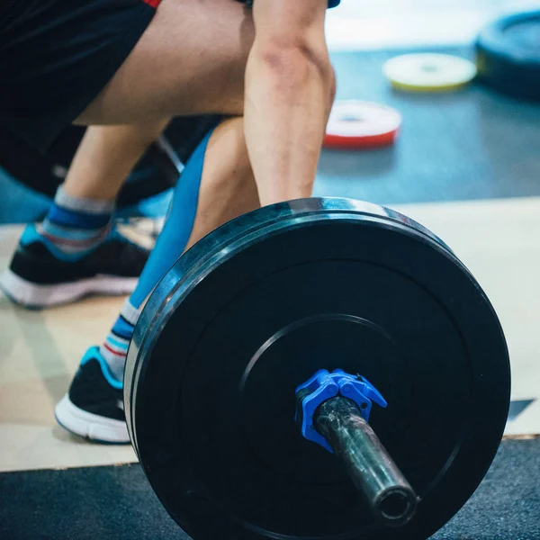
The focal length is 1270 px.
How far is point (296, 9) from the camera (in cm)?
138.5
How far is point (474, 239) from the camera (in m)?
2.103
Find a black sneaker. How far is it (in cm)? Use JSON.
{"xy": [94, 403], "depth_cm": 164.3}
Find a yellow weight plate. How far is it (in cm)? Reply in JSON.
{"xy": [429, 72], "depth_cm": 302.1}
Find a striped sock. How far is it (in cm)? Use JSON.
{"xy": [120, 339], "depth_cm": 164.2}
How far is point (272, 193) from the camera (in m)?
1.375
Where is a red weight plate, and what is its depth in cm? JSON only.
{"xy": [362, 125], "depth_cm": 265.8}
